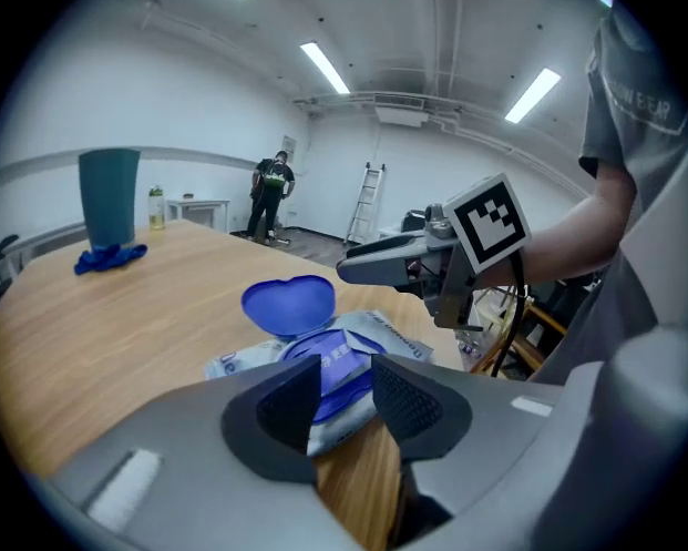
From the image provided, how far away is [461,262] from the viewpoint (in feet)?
0.397

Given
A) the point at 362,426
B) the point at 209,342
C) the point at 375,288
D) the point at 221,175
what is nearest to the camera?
the point at 362,426

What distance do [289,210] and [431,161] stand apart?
3.434 metres

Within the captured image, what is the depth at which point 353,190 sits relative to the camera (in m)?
3.462

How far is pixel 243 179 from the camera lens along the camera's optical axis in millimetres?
2553

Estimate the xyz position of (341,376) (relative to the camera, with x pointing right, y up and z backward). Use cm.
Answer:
(-0.2, -8.0, -12.1)

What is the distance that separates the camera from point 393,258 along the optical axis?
0.152m

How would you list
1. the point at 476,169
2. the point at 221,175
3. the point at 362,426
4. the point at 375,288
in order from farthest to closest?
1. the point at 476,169
2. the point at 221,175
3. the point at 375,288
4. the point at 362,426

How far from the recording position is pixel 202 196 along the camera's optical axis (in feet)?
6.602

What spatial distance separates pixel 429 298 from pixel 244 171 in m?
3.585

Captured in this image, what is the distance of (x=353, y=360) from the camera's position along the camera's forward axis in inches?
5.41

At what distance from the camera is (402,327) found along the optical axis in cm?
24.2

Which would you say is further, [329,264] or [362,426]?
[329,264]

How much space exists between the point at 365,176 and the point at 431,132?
171.7 centimetres

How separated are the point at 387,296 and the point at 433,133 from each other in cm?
406.0

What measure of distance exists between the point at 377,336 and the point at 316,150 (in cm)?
461.0

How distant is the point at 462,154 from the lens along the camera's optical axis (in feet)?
8.064

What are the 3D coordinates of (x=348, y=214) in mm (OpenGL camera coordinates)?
(99, 1392, -3668)

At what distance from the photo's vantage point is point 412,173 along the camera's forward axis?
294.8 centimetres

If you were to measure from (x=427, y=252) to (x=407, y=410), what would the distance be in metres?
0.121

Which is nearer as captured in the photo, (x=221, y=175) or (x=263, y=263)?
(x=263, y=263)

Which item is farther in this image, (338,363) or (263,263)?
(263,263)

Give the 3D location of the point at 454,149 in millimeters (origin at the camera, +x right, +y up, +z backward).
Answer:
(2211, 2529, -2480)
